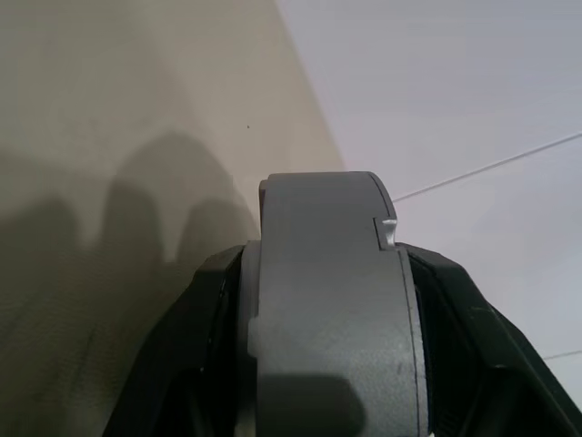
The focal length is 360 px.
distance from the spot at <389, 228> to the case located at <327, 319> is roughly 25 mm
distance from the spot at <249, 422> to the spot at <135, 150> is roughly 79 mm
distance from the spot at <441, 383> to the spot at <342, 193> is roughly 45 mm
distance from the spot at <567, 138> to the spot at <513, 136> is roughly 67 mm
